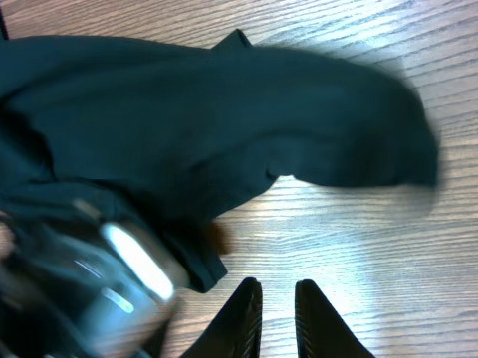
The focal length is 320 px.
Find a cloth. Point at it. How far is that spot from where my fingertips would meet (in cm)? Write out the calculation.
Where the fingertips would meet: pixel (276, 296), depth ≈ 9.5 cm
Cloth: pixel (150, 128), depth ≈ 31.8 cm
Ahead = object depth - fingertip depth = 31.8 - 9.5 = 22.3 cm
Right of the fingertips ≈ -12.4 cm
Down from the fingertips ≈ -8.3 cm
Total distance = sqrt(ahead^2 + right^2 + down^2) = sqrt(22.3^2 + (-12.4)^2 + (-8.3)^2) = 26.8 cm
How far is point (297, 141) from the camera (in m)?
0.29
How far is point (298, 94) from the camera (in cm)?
28.1
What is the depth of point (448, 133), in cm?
27.3
